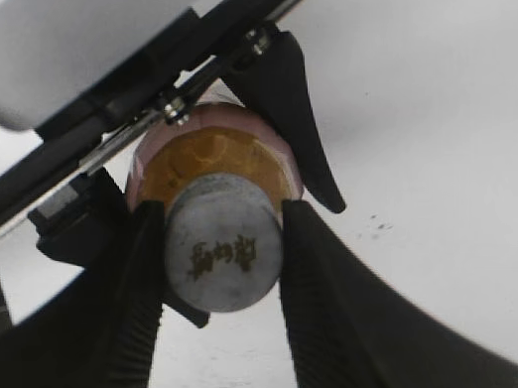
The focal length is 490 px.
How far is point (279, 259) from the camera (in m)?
0.113
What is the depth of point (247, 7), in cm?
15.8
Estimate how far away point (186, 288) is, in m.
0.113
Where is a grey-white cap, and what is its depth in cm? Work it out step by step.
Pixel: (223, 236)
Opposite edges: (224, 174), (224, 311)
Span in pixels = 311 - 174 = 137 px
True span ≈ 3.3 cm
Depth = focal length · true span / span in pixels = 490 · 3.3 / 137 = 11.8 cm
